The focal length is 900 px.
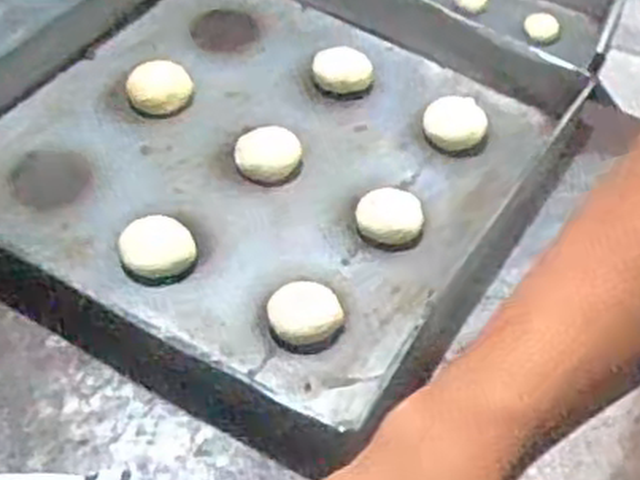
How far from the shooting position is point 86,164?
2.642ft

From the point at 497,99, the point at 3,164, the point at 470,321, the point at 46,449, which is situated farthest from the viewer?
the point at 497,99

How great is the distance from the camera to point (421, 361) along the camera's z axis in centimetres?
69.6

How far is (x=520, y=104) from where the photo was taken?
886 mm

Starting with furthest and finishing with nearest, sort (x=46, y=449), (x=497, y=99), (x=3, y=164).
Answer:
(x=497, y=99) → (x=3, y=164) → (x=46, y=449)

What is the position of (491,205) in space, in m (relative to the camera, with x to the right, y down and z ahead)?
(0.151, -0.030, 0.793)

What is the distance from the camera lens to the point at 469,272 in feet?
2.42

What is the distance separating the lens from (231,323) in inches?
27.66

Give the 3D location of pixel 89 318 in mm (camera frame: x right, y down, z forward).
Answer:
(-169, 58, 664)

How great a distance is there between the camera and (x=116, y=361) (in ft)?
2.21

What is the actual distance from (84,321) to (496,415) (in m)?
0.40

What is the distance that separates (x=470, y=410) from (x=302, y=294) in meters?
0.37

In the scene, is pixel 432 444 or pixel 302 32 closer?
pixel 432 444

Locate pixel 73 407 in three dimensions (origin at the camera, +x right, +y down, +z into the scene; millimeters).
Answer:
(-179, 122, 661)

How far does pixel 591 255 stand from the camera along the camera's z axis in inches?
13.88

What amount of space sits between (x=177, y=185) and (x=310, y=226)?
12.1cm

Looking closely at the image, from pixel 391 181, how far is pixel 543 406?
0.49m

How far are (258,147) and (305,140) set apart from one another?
0.144 feet

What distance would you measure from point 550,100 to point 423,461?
0.60 m

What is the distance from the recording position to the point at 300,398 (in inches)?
26.24

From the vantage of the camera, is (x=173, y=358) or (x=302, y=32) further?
(x=302, y=32)

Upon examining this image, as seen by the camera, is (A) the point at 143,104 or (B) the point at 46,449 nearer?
(B) the point at 46,449

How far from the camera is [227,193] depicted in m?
0.79
